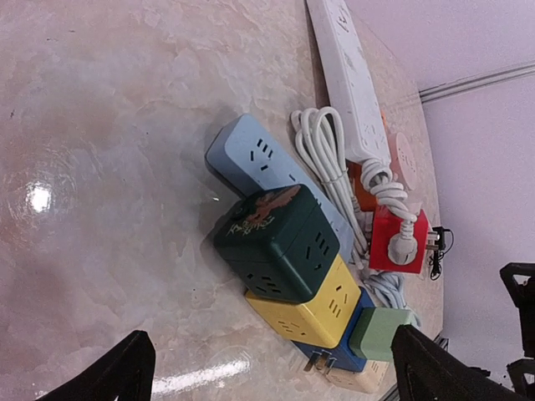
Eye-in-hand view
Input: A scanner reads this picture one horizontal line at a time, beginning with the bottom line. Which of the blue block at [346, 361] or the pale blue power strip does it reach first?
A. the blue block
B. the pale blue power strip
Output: A. the blue block
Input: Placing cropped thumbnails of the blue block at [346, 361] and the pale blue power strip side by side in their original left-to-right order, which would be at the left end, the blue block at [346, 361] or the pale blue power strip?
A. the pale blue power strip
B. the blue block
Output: A. the pale blue power strip
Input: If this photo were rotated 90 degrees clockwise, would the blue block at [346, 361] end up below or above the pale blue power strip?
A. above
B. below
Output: B. below
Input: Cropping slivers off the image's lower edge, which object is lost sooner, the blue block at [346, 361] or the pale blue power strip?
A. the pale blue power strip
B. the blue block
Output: B. the blue block
